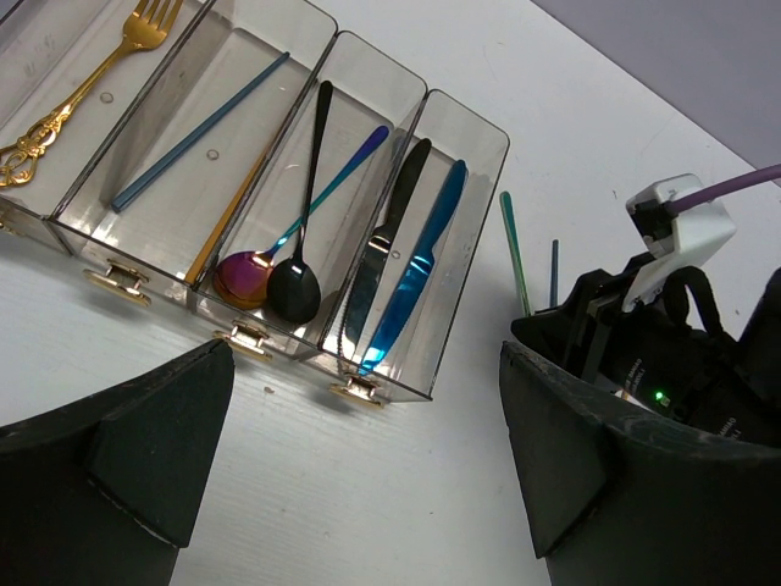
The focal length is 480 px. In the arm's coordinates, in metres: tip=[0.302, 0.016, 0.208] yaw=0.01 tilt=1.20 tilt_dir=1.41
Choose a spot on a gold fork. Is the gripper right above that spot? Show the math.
Gold fork: at (148, 27)
Where the gripper would land: (256, 396)
Gap right in the image: about -0.101 m
Gap up in the image: about 0.259 m
Image right, in the arm's axes = (cos(yaw), sin(yaw)) = (cos(0.01), sin(0.01)) = (1.000, 0.010)
Image up, in the arm's axes = (-sin(yaw), cos(yaw)) = (-0.010, 1.000)
Move = gap right * image right + gap up * image up = -0.101 * (1.000, 0.010) + 0.259 * (-0.010, 1.000) = (-0.104, 0.258) m
Goal = tip + move = (0.302, 0.016) + (-0.104, 0.258) = (0.198, 0.274) m
Length of the move = sqrt((-0.104)^2 + 0.258^2) = 0.278 m
Lined up (within 0.02 m)? 0.278 >= 0.02, so no
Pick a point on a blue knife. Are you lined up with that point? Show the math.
Blue knife: at (408, 292)
Where the gripper would land: (256, 396)
Gap right in the image: about 0.111 m
Gap up in the image: about 0.085 m
Image right, in the arm's axes = (cos(yaw), sin(yaw)) = (cos(0.01), sin(0.01)) = (1.000, 0.010)
Image up, in the arm's axes = (-sin(yaw), cos(yaw)) = (-0.010, 1.000)
Move = gap right * image right + gap up * image up = 0.111 * (1.000, 0.010) + 0.085 * (-0.010, 1.000) = (0.110, 0.086) m
Goal = tip + move = (0.302, 0.016) + (0.110, 0.086) = (0.412, 0.102) m
Length of the move = sqrt(0.110^2 + 0.086^2) = 0.140 m
Lined up (within 0.02 m)? 0.140 >= 0.02, so no
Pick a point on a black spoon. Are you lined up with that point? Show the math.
Black spoon: at (294, 287)
Where the gripper would land: (256, 396)
Gap right in the image: about 0.017 m
Gap up in the image: about 0.074 m
Image right, in the arm's axes = (cos(yaw), sin(yaw)) = (cos(0.01), sin(0.01)) = (1.000, 0.010)
Image up, in the arm's axes = (-sin(yaw), cos(yaw)) = (-0.010, 1.000)
Move = gap right * image right + gap up * image up = 0.017 * (1.000, 0.010) + 0.074 * (-0.010, 1.000) = (0.016, 0.074) m
Goal = tip + move = (0.302, 0.016) + (0.016, 0.074) = (0.318, 0.090) m
Length of the move = sqrt(0.016^2 + 0.074^2) = 0.076 m
Lined up (within 0.02 m)? 0.076 >= 0.02, so no
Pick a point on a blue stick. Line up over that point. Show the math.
Blue stick: at (137, 188)
Where the gripper would land: (256, 396)
Gap right in the image: about -0.092 m
Gap up in the image: about 0.135 m
Image right, in the arm's axes = (cos(yaw), sin(yaw)) = (cos(0.01), sin(0.01)) = (1.000, 0.010)
Image up, in the arm's axes = (-sin(yaw), cos(yaw)) = (-0.010, 1.000)
Move = gap right * image right + gap up * image up = -0.092 * (1.000, 0.010) + 0.135 * (-0.010, 1.000) = (-0.093, 0.134) m
Goal = tip + move = (0.302, 0.016) + (-0.093, 0.134) = (0.209, 0.150) m
Length of the move = sqrt((-0.093)^2 + 0.134^2) = 0.163 m
Lined up already (within 0.02 m)? 0.163 >= 0.02, so no
